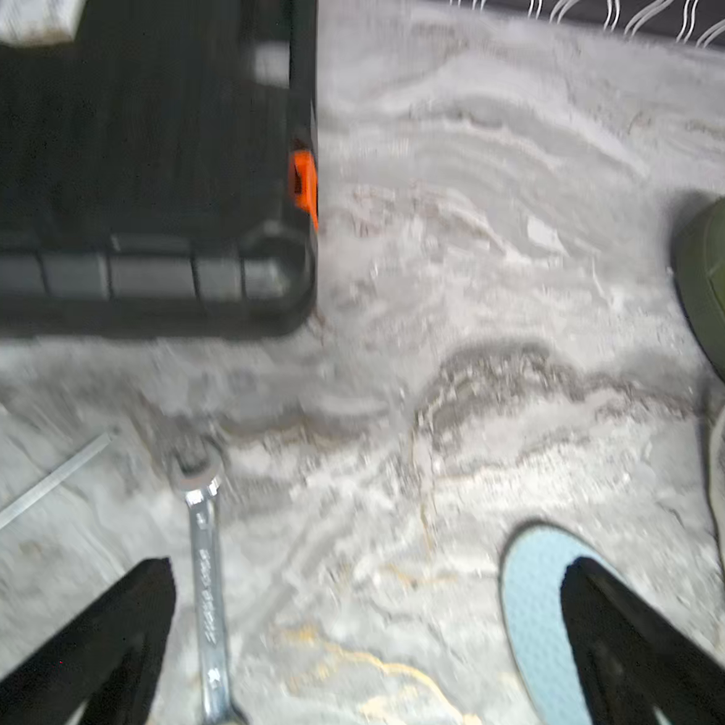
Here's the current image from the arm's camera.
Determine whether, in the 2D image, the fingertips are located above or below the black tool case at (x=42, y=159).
below

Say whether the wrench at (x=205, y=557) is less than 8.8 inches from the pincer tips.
yes

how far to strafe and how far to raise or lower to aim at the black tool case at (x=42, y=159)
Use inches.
left by 6.3 inches, up by 2.9 inches

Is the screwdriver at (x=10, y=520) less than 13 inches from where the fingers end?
yes

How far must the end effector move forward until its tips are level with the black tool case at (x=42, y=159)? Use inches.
approximately 6.2 inches

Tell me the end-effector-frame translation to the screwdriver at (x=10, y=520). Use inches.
left by 7.5 inches, down by 3.4 inches, forward by 3.8 inches

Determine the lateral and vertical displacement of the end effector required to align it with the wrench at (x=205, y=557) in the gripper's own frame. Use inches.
left by 3.5 inches, down by 4.2 inches

